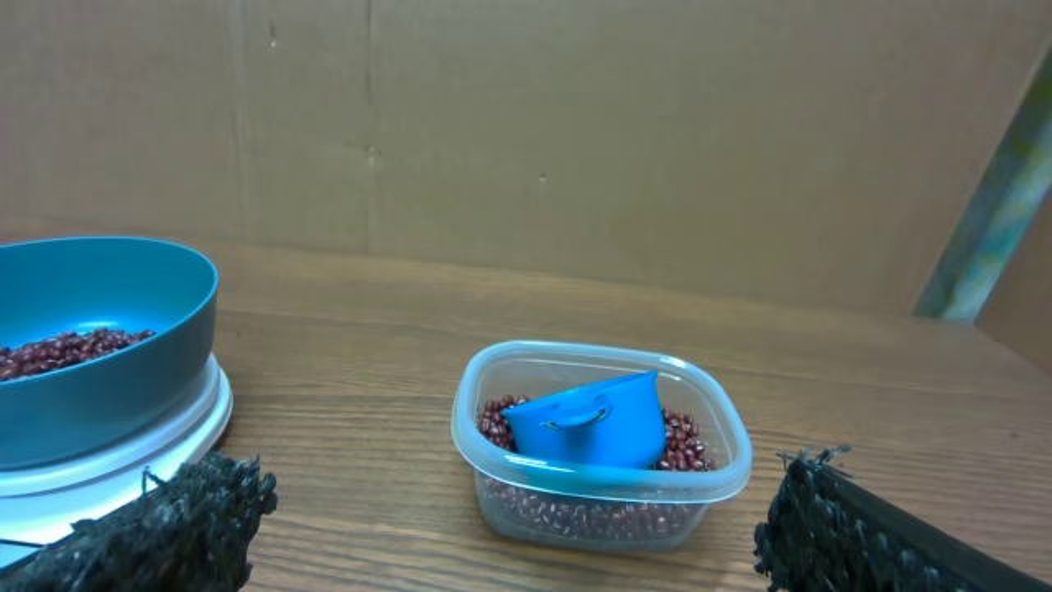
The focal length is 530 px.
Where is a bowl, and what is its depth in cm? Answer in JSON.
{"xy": [564, 504], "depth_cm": 26.9}
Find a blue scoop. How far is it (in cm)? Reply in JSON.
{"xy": [594, 425], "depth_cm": 26.1}
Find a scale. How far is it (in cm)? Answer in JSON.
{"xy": [63, 492], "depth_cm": 26.5}
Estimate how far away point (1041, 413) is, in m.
0.473
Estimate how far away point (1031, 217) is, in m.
0.613
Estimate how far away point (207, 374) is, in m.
0.331
